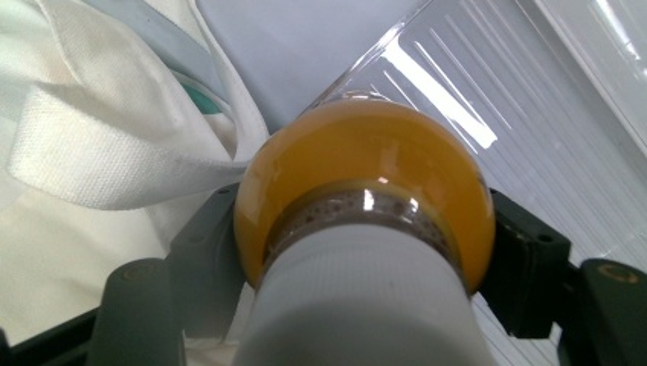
**Let me know the depth of pixel (121, 28). A rough figure will do. Write numbers in words.**
one hundred thirty-seven millimetres

**Depth estimate for the bulb at (365, 179), please. A rough figure will do. Write numbers in words.**
seventy-two millimetres

**Where along the depth axis is pixel (539, 284), counting from the camera? A rough figure will do. Write numbers in words.**
seventy-four millimetres

**Need to know the nearer one: pixel (562, 284) or pixel (191, 182).**
pixel (562, 284)

**How far away does pixel (386, 133) sit from the point where this was shot? A rough figure will do. Write numbers in words.**
seventy-five millimetres

